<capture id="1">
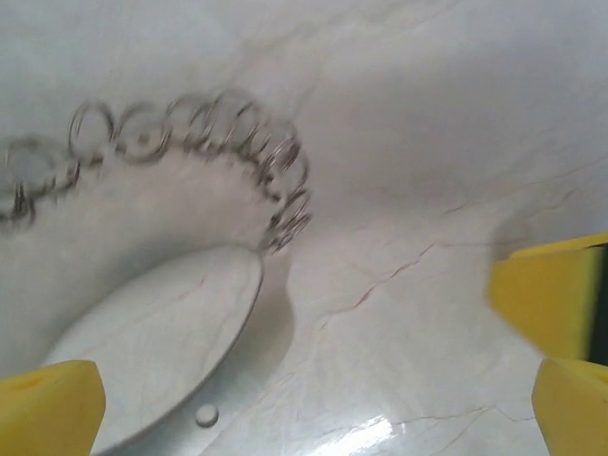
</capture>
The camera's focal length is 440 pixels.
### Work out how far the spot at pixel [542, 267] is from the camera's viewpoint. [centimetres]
12.2

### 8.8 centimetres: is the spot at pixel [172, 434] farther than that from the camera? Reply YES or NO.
YES

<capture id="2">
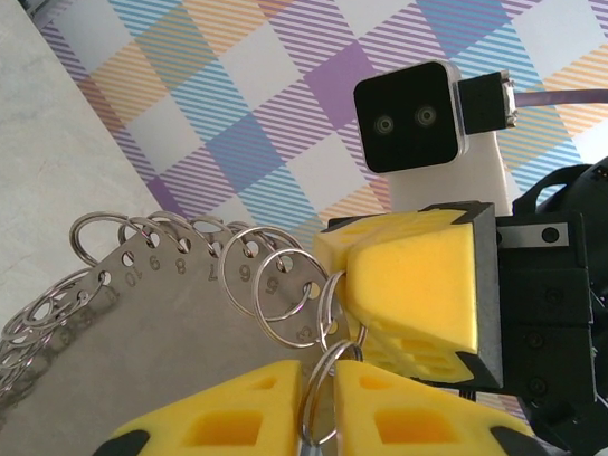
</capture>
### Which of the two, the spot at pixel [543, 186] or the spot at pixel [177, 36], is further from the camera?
spot at pixel [177, 36]

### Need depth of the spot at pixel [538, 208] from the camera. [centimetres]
22.9

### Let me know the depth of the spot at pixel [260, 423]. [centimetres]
7.0

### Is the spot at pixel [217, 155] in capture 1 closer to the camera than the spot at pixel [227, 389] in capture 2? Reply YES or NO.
NO

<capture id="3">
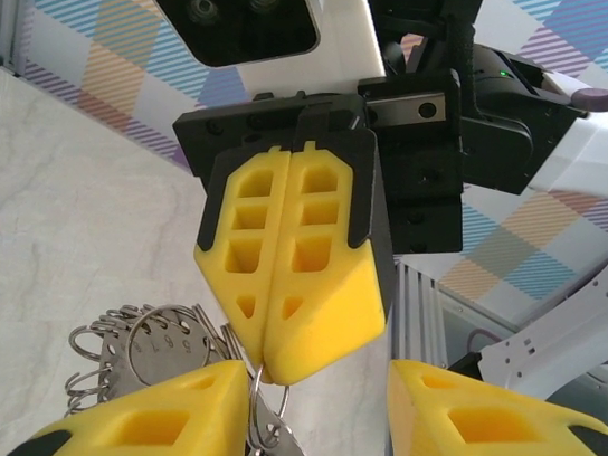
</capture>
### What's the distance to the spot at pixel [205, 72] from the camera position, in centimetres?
65.8

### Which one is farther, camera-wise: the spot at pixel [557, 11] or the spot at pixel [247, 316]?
spot at pixel [557, 11]

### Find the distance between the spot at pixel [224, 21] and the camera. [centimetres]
12.7

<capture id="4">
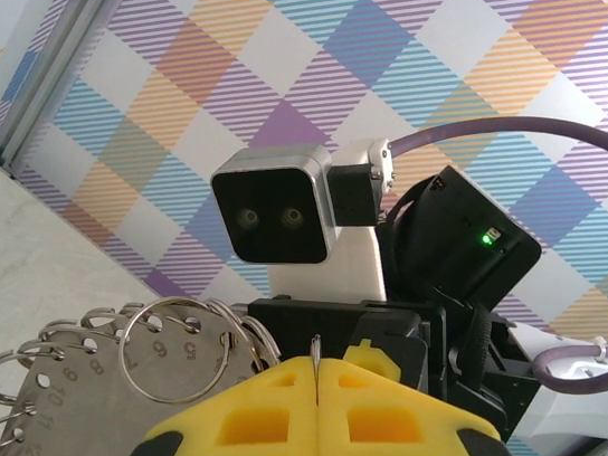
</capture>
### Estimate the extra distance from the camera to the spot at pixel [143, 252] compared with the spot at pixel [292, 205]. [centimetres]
57.4

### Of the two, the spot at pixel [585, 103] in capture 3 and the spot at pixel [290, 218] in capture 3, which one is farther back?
spot at pixel [585, 103] in capture 3

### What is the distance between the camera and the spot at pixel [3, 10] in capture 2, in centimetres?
52.1

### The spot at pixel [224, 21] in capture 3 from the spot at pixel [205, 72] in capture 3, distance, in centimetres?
57.3

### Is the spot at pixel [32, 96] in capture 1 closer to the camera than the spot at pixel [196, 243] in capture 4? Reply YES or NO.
YES

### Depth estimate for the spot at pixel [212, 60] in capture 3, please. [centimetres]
14.0

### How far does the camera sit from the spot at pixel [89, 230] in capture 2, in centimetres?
46.0

